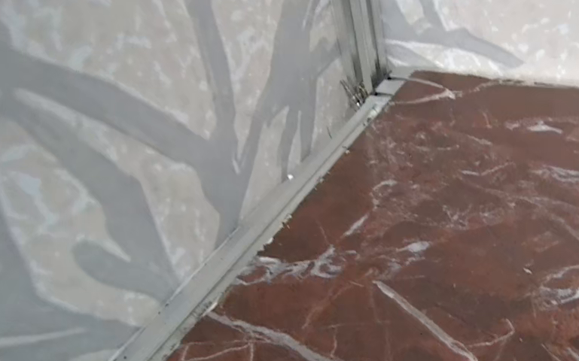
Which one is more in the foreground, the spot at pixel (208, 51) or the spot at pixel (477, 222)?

The spot at pixel (477, 222).

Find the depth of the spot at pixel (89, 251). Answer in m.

Approximately 0.329 m.

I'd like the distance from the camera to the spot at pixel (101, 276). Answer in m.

Approximately 0.337 m.

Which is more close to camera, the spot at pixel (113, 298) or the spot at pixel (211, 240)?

The spot at pixel (113, 298).

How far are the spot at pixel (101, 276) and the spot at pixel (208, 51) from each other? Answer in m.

Approximately 0.152 m.

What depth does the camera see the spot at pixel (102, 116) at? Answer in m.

Approximately 0.327 m.

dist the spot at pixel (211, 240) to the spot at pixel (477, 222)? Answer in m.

Approximately 0.203 m.

